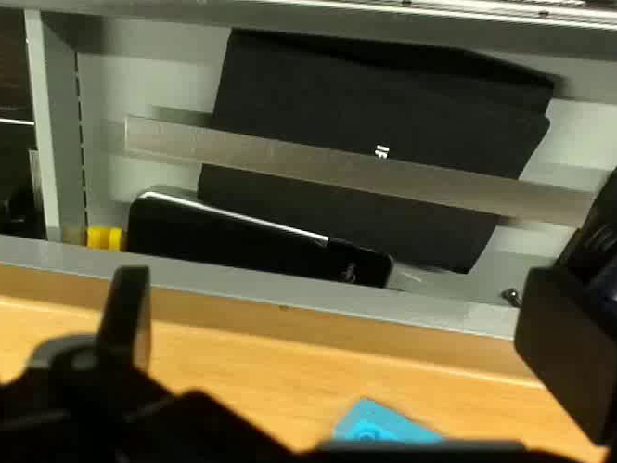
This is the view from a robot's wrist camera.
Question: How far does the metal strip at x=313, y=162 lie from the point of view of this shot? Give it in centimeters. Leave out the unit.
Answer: 45.9

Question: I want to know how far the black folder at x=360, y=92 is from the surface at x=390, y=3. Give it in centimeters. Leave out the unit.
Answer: 5.4

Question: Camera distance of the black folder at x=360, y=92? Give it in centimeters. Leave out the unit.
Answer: 43.6

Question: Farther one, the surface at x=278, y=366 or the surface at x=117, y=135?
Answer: surface at x=117, y=135

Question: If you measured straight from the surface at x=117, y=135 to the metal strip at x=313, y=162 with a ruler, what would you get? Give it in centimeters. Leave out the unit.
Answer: 15.5

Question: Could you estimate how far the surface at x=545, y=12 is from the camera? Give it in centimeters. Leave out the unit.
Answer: 41.7

